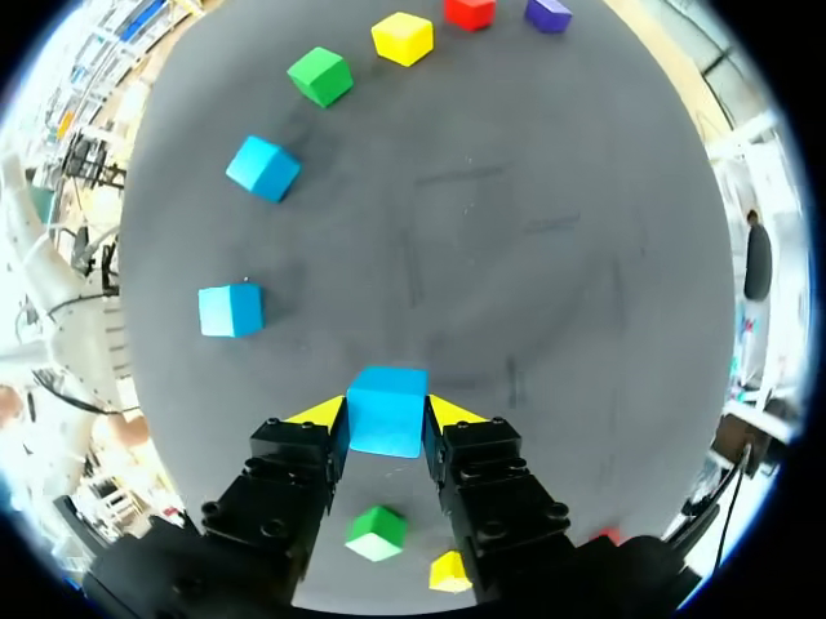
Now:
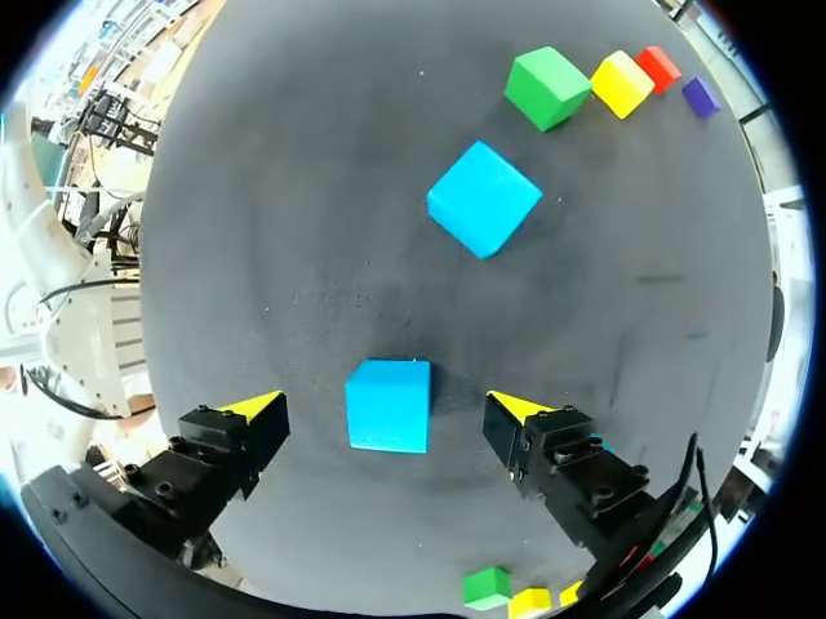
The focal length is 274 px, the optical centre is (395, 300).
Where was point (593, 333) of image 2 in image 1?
[367, 235]
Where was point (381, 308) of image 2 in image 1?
[229, 249]
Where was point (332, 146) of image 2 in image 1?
[210, 164]
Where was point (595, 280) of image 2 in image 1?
[363, 194]
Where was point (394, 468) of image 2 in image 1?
[250, 369]
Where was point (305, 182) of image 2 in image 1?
[198, 188]
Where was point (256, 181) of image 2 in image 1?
[177, 194]
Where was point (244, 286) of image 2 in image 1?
[172, 257]
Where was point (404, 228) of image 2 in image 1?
[239, 200]
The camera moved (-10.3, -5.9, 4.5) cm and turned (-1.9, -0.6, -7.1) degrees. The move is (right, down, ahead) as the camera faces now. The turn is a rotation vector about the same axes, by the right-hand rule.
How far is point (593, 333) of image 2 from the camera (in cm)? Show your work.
Same point in image 1: (367, 235)
Lens distortion: too large to triangulate
Estimated depth ≈ 10.5 cm
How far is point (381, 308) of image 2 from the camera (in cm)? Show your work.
Same point in image 1: (229, 249)
Lens distortion: too large to triangulate
Estimated depth ≈ 12.0 cm
